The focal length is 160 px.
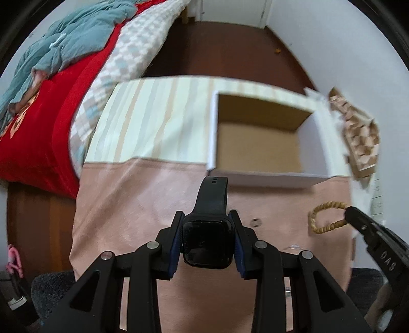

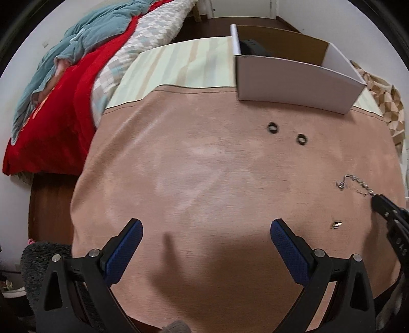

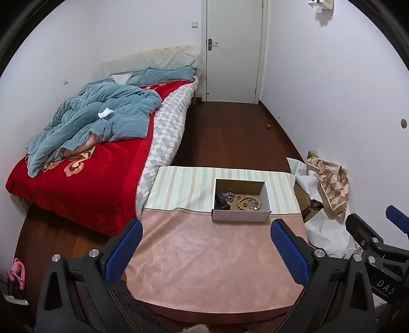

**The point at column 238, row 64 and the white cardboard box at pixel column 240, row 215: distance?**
about 228.8 centimetres

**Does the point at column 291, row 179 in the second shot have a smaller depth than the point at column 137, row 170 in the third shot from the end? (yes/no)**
yes

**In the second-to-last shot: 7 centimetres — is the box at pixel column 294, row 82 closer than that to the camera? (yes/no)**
no

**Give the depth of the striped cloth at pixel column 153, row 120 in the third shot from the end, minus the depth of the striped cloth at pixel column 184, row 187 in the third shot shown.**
-32.4 centimetres

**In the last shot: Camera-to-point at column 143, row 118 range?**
about 77.1 centimetres

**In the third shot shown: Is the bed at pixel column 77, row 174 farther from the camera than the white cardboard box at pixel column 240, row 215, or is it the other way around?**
the bed

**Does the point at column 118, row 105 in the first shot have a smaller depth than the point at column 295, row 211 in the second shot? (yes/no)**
no

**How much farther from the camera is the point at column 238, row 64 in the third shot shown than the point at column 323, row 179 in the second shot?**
174.4 centimetres

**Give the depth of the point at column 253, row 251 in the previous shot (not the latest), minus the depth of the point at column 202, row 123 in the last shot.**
-171.0 centimetres

